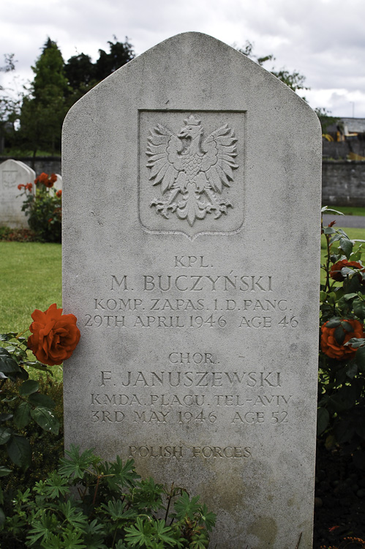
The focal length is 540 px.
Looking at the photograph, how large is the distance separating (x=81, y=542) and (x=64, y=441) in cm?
88

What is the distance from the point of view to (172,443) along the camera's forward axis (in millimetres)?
2625

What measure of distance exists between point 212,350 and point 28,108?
88.0 ft

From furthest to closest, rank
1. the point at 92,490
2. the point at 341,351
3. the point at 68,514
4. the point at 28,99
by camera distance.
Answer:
the point at 28,99, the point at 341,351, the point at 92,490, the point at 68,514

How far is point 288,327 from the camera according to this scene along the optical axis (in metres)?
2.55

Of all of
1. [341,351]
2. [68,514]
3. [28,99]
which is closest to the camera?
[68,514]

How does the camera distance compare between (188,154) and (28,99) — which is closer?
(188,154)

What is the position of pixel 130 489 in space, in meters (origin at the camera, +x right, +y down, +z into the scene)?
(-0.21, 0.87, 2.20)

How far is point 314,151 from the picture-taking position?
2.45 meters

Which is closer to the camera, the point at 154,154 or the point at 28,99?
the point at 154,154

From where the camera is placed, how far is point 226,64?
2418mm

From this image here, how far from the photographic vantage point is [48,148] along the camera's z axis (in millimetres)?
29781

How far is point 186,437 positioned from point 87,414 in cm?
49

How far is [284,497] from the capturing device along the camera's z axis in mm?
2629

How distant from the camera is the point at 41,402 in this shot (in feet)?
7.79

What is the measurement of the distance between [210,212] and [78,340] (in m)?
0.84

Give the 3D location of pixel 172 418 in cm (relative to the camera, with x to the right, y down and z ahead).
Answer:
(-5, 69, 261)

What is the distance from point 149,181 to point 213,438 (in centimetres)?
126

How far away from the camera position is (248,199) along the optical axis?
2.49 metres

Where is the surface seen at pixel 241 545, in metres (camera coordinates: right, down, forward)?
(0.29, 1.32, 2.65)

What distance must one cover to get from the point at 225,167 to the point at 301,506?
166cm

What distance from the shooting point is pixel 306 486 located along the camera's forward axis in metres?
2.62

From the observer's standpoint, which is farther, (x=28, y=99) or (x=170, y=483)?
(x=28, y=99)
